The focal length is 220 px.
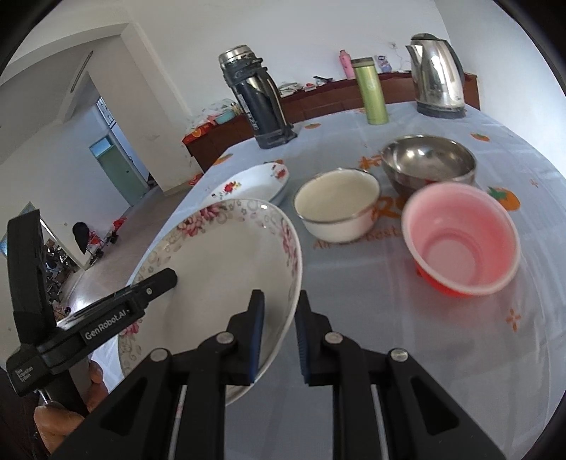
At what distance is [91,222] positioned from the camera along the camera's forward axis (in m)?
3.705

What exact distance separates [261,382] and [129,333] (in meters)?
0.124

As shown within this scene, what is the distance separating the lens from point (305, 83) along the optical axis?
2004 mm

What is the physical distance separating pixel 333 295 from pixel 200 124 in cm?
282.6

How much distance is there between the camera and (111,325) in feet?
0.306

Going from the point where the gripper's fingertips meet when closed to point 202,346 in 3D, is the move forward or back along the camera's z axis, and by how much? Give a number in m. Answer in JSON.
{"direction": "back", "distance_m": 0.059}

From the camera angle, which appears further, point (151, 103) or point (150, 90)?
point (151, 103)

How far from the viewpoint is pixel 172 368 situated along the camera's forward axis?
0.063m

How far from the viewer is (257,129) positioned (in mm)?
576

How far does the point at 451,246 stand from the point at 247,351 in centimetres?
21.6

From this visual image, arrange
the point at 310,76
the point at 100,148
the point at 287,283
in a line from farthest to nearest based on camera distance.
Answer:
1. the point at 100,148
2. the point at 310,76
3. the point at 287,283

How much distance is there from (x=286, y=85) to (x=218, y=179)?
2.143 metres

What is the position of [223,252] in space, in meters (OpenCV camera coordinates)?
(-0.046, 0.009, 0.184)

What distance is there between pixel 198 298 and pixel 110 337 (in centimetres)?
8.5

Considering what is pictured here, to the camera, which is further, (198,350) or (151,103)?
(151,103)

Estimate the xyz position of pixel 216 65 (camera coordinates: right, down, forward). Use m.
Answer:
(-0.770, -2.249, 2.006)

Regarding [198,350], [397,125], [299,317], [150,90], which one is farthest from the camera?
[150,90]

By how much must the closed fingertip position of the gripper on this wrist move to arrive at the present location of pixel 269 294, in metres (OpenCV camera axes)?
(-0.006, -0.003, 0.008)

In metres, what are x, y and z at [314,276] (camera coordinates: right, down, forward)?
(0.041, 0.037, 0.228)

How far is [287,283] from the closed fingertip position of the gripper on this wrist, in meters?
0.013

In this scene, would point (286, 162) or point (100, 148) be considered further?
point (100, 148)

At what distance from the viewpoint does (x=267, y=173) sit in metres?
0.400

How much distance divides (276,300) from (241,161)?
0.583 metres

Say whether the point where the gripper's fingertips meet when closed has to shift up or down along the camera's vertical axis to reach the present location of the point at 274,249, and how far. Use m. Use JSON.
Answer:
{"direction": "up", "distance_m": 0.031}

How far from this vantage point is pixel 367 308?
0.581 ft

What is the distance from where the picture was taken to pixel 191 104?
2.480 meters

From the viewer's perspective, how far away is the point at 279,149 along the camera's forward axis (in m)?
0.561
